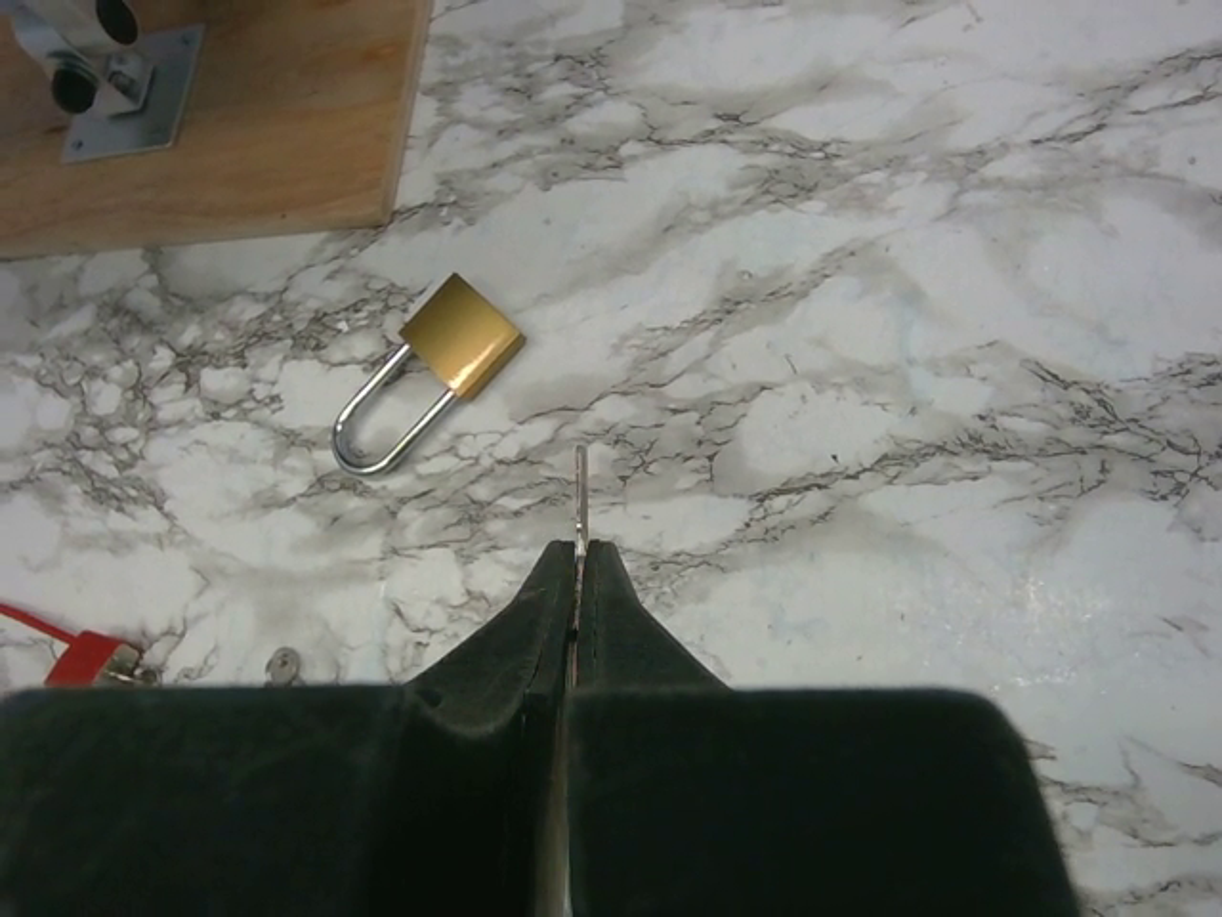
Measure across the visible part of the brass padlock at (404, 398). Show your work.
Actual size ≈ 11.5 cm
Endpoints: (340, 466), (492, 305)
Apparent size = √((492 - 340)² + (466 - 305)²) = 221 px
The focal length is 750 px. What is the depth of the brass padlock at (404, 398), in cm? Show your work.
Distance = focal length · actual size / apparent size = 750 · 11.5 / 221 = 39.0 cm
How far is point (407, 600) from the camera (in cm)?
36.7
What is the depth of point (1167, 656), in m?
0.272
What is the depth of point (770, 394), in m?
0.342
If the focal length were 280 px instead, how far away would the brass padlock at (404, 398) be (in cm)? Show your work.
Distance = focal length · actual size / apparent size = 280 · 11.5 / 221 = 14.6 cm
